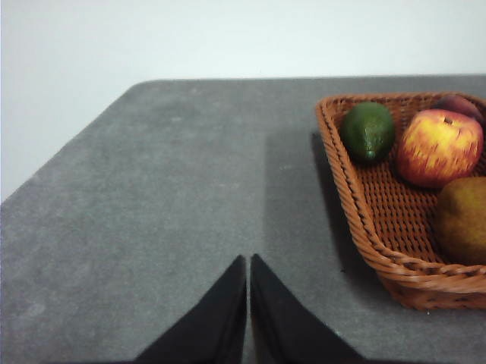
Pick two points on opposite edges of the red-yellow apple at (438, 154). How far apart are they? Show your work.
Real size ≈ 7.4 cm
Endpoints: (432, 187), (448, 110)
Apparent size = √((448 - 432)² + (187 - 110)²) = 79 px
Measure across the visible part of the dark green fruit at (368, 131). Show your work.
Real size ≈ 6.8 cm
Endpoints: (355, 105), (382, 159)
Apparent size = √((382 - 355)² + (159 - 105)²) = 60 px
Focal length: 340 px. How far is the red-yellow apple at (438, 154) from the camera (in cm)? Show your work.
Distance from the camera = focal length · real size / apparent size = 340 · 7.4 / 79 = 31.8 cm
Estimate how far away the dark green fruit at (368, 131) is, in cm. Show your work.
Distance from the camera = focal length · real size / apparent size = 340 · 6.8 / 60 = 38.5 cm
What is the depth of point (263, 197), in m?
0.354
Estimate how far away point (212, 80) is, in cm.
71.7
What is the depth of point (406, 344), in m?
0.216
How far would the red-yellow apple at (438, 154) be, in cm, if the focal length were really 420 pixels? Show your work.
Distance from the camera = focal length · real size / apparent size = 420 · 7.4 / 79 = 39.3 cm
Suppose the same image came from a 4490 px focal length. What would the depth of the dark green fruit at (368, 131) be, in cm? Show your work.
Distance from the camera = focal length · real size / apparent size = 4490 · 6.8 / 60 = 508.9 cm
